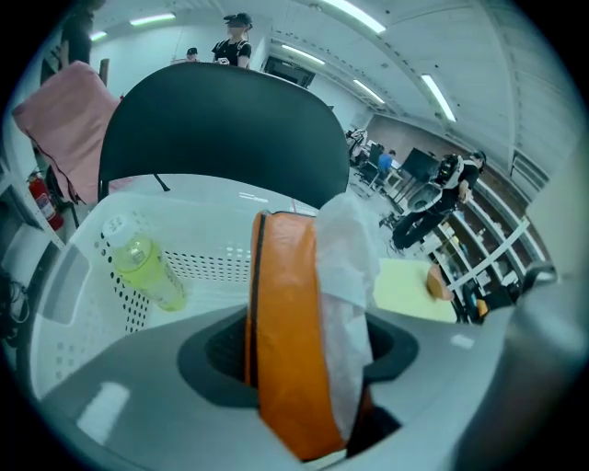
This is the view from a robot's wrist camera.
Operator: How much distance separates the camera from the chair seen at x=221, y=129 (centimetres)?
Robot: 15cm
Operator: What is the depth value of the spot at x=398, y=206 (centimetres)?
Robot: 334cm
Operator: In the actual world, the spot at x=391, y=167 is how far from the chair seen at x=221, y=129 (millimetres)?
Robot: 4539mm
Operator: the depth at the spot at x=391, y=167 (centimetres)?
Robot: 330cm
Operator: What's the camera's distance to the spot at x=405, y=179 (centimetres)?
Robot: 325cm
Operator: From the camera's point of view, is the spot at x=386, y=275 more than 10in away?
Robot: Yes
